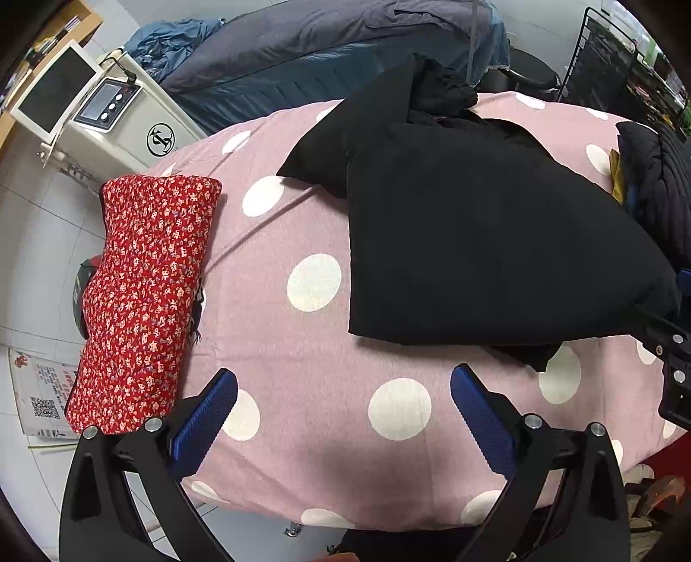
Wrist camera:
Estimate the camera's range to pixel x=168, y=258. In cm, please.

32.4 cm

What distance separates pixel x=443, y=393 from the camera, in cm?

26.7 cm

Estimate depth: pixel x=188, y=200. In cm, please.

33.9 cm

Estimate the camera's range to pixel x=465, y=252. In cm, please.

19.6 cm

